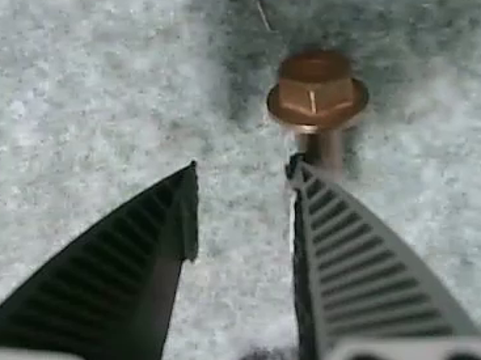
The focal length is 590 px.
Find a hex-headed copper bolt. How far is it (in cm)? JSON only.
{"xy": [316, 98], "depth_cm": 11.8}
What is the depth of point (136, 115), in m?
0.13
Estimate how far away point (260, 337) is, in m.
0.16
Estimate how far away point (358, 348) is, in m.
0.08
